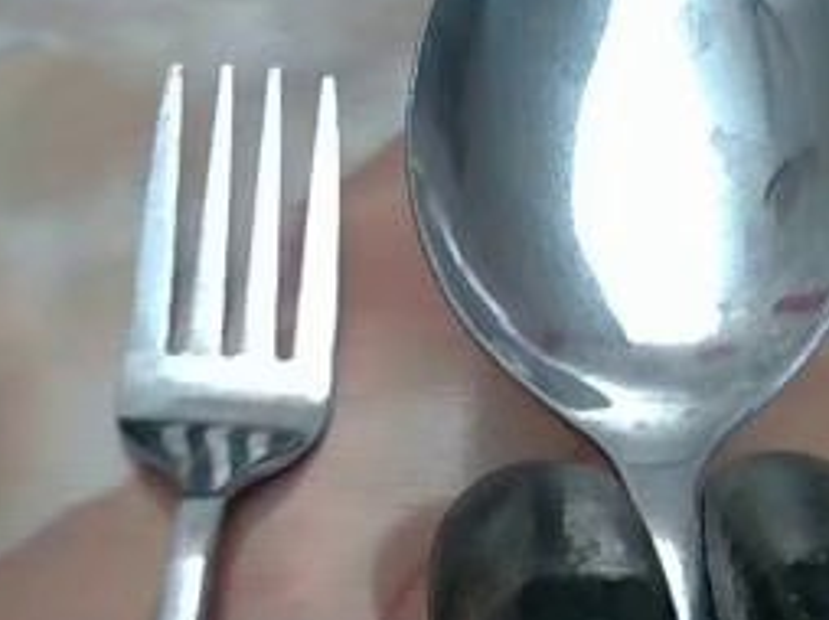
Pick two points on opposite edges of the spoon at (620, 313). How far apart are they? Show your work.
Real span ≈ 3.5 cm
Endpoints: (436, 270), (808, 358)
Apparent span = √((808 − 436)² + (358 − 270)²) = 382 px
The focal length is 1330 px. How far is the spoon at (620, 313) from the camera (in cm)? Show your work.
Depth = focal length × real span ÷ apparent span = 1330 × 3.5 ÷ 382 = 12.2 cm
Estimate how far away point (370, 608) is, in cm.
12.9
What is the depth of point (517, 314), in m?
0.122
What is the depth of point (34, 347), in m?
0.148
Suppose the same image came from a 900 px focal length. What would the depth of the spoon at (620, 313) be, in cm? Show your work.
Depth = focal length × real span ÷ apparent span = 900 × 3.5 ÷ 382 = 8.2 cm
